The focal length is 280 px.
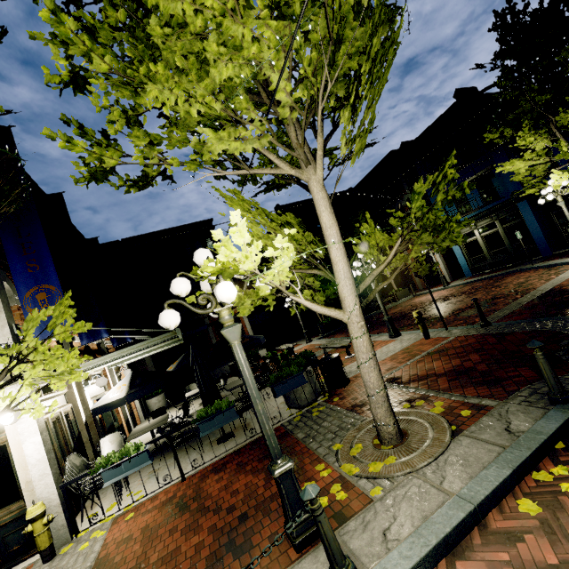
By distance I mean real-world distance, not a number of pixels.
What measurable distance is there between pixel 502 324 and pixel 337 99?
7.54 m

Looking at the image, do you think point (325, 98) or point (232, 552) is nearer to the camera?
point (325, 98)

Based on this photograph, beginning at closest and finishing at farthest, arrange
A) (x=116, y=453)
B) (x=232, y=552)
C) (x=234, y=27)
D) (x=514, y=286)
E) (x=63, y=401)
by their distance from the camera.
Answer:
(x=234, y=27) → (x=232, y=552) → (x=116, y=453) → (x=63, y=401) → (x=514, y=286)

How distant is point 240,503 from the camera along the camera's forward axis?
452 cm

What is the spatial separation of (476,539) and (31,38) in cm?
655

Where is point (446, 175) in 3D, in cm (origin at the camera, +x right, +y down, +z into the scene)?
(244, -164, 428)

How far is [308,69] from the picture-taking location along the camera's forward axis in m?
3.21

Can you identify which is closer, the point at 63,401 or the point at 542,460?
the point at 542,460

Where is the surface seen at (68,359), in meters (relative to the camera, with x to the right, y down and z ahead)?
(-3.75, 1.31, 4.95)

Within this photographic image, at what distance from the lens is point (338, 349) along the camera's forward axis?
13.5m

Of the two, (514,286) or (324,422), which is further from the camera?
(514,286)

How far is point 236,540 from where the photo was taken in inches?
148

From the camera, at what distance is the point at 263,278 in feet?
11.9

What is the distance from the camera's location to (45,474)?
17.9ft

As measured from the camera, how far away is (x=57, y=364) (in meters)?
4.72

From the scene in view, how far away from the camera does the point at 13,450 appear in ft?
18.1

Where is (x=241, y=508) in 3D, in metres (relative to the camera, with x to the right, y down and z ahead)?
(-0.67, 3.45, 4.39)

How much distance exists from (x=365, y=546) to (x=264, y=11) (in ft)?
18.2

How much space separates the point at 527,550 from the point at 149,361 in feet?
57.8

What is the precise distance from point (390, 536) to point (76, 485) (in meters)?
6.37

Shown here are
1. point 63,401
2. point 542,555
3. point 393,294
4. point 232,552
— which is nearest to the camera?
point 542,555

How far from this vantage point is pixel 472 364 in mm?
6207

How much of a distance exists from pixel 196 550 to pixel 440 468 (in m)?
3.42
